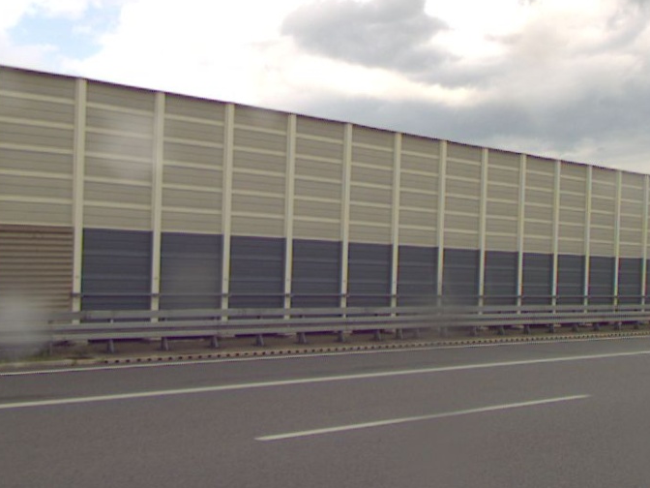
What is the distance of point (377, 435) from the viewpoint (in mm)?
9530

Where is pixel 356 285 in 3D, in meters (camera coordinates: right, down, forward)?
(0.81, 1.06, 25.71)

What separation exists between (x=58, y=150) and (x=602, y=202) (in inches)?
835

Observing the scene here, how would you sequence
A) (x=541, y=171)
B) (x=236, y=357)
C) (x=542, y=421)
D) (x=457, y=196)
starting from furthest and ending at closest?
(x=541, y=171), (x=457, y=196), (x=236, y=357), (x=542, y=421)

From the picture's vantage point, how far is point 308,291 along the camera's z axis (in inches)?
950

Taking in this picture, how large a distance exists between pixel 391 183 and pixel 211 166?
20.6 ft

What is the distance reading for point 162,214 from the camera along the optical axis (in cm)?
2116

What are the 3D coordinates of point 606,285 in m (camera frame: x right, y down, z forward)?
(9.81, 1.42, 34.68)

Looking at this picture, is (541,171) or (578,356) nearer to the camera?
(578,356)

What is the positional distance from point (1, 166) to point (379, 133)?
11.1 metres

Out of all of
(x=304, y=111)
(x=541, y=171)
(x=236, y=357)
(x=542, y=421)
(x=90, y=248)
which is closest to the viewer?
(x=542, y=421)

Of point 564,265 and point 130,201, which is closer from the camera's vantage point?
point 130,201

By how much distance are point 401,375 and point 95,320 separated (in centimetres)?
748

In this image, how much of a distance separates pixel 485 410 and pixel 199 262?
457 inches

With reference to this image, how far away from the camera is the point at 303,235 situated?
24277 millimetres

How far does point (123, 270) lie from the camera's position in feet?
67.3

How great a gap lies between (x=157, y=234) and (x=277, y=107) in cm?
472

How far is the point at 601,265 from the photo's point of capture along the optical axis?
113 ft

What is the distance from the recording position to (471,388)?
1388 cm

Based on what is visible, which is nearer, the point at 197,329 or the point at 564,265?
the point at 197,329

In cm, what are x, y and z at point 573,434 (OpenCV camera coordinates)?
(243, 181, 970)

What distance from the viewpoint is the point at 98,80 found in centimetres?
2007

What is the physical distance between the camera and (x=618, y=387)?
1417 centimetres
